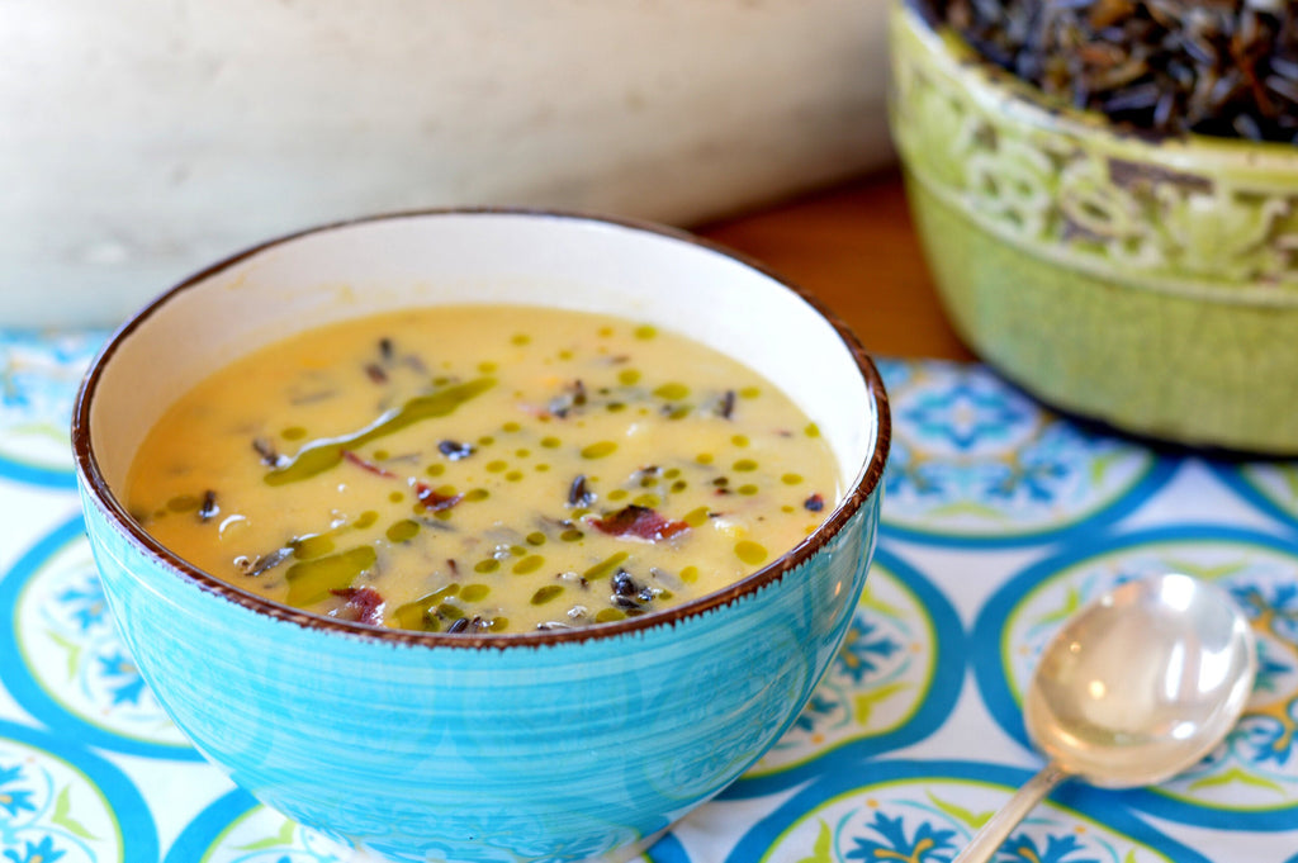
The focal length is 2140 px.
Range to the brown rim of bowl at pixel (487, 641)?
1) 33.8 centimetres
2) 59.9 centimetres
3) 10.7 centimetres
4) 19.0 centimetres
1)
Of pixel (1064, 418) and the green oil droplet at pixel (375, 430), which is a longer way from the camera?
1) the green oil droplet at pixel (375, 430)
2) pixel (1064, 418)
2)
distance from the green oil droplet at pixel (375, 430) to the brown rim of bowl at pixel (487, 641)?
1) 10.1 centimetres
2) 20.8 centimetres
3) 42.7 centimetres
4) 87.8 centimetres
1)
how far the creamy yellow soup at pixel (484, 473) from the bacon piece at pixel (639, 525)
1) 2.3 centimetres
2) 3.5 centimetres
2)
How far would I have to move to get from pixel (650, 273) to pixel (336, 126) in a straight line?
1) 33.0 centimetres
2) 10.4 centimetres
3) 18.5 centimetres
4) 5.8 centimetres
2)
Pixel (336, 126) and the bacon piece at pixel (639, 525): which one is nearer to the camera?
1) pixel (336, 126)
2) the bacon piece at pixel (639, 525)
2)
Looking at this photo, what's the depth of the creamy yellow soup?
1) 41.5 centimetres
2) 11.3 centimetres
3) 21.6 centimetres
1)
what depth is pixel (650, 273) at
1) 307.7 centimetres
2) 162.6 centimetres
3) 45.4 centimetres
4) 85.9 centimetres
3)
